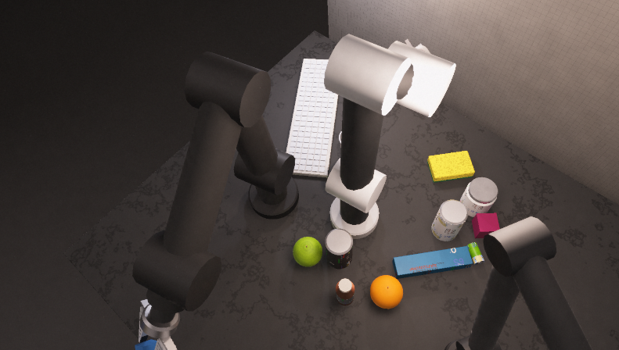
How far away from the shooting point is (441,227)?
1.09 metres

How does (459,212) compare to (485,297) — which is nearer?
(485,297)

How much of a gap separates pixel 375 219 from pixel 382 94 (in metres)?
0.55

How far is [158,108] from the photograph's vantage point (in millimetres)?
2501

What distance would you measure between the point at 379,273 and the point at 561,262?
1.480 ft

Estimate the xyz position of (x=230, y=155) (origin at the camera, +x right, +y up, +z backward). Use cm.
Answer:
(-14.0, 3.4, -78.4)

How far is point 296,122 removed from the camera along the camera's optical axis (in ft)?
4.42

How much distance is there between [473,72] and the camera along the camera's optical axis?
4.288 ft

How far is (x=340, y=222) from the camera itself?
1164mm

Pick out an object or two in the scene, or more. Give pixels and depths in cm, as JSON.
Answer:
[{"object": "battery", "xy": [475, 253], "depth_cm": 111.0}, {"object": "sponge", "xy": [450, 166], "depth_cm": 122.6}, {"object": "can", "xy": [339, 248], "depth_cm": 103.9}, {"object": "jar", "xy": [479, 196], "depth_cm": 110.4}]

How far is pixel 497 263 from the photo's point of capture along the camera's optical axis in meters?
0.59

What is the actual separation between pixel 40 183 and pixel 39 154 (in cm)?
19.0

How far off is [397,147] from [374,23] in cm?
44.1

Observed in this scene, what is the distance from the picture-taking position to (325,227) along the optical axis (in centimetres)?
119.7

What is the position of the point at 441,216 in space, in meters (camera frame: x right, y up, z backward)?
(0.316, -0.098, -1.063)

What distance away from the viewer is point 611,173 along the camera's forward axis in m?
1.23

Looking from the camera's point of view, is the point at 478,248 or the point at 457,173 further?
the point at 457,173

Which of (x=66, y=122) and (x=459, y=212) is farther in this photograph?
(x=66, y=122)
